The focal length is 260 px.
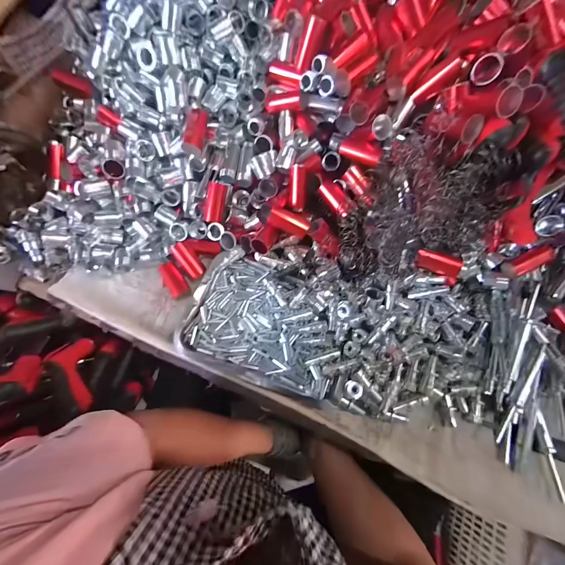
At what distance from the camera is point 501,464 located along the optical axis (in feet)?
1.19

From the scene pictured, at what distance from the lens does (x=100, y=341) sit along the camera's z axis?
525 mm

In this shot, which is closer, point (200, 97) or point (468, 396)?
point (468, 396)

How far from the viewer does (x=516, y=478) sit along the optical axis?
1.184ft

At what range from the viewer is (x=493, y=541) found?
0.65m

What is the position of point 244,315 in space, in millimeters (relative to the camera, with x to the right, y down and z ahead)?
(-59, 51, 412)

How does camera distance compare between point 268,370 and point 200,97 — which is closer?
point 268,370

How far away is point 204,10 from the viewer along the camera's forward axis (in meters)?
0.40

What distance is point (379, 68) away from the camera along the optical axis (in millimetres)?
405

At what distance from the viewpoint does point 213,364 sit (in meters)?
0.39

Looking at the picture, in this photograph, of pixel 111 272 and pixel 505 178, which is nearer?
pixel 505 178

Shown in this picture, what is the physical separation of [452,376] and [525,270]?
21.6cm

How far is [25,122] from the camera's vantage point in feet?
1.54

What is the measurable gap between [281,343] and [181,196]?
29.5 cm

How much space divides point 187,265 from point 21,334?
1.041 ft

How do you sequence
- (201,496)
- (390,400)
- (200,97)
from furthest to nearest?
1. (200,97)
2. (390,400)
3. (201,496)

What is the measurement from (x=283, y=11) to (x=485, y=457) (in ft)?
2.39

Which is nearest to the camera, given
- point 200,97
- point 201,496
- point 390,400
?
point 201,496

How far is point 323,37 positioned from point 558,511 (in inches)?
28.80

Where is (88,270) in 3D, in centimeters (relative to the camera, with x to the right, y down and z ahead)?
(-31.1, -1.9, 42.1)

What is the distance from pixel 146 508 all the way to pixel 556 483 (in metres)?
0.50

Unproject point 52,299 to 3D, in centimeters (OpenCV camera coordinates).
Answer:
(-37.3, 2.7, 42.5)

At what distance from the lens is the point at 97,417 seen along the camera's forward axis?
0.923ft
